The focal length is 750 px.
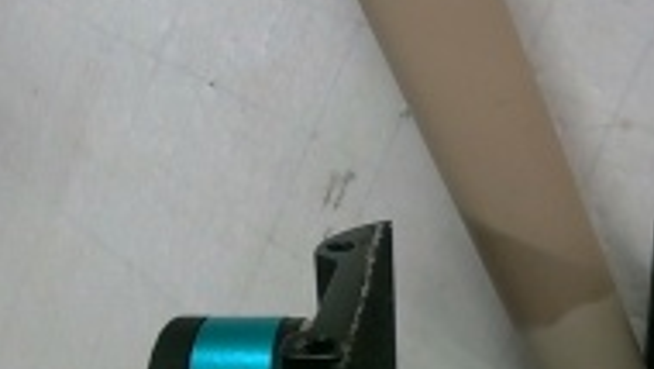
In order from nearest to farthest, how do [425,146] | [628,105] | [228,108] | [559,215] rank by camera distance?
[559,215] → [628,105] → [425,146] → [228,108]

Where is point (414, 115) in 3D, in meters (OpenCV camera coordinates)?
(0.015, -0.012, 0.127)

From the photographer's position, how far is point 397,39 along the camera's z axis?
12.7 cm

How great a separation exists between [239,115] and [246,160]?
0.011 meters

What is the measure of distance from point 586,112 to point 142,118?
0.116 meters

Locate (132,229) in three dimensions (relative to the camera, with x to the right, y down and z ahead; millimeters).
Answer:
(-46, 11, 189)

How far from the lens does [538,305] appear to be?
8.8 centimetres

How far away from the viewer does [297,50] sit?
0.163 metres

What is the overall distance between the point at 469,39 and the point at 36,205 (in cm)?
14.8

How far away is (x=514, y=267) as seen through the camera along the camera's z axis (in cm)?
9.0

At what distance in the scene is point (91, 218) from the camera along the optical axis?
20.1cm

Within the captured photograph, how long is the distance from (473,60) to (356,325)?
5.2cm

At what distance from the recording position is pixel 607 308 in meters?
0.086

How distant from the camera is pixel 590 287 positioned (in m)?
0.086

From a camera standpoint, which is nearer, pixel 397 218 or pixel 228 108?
pixel 397 218

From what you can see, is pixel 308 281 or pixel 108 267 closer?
pixel 308 281

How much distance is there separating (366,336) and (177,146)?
11.4 centimetres

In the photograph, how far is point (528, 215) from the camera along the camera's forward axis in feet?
0.299

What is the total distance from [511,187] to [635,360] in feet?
0.086

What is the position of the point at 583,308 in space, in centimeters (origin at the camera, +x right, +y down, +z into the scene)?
(3.1, 1.5, 8.6)

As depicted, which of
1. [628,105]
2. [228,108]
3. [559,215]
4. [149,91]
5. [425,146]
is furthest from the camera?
[149,91]

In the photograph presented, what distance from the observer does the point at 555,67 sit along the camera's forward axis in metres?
0.121

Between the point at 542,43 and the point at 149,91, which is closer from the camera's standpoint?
the point at 542,43
